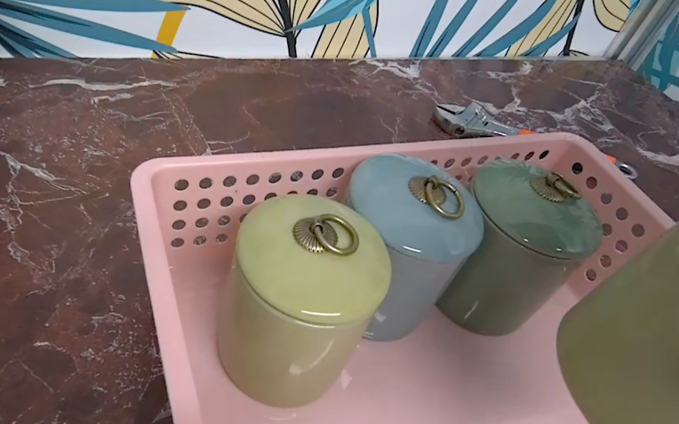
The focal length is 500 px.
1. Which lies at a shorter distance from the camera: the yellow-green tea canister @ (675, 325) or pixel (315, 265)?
yellow-green tea canister @ (675, 325)
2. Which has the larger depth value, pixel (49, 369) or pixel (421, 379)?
pixel (421, 379)
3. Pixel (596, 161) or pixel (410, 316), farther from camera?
pixel (596, 161)
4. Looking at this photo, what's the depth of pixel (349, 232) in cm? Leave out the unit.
25.3
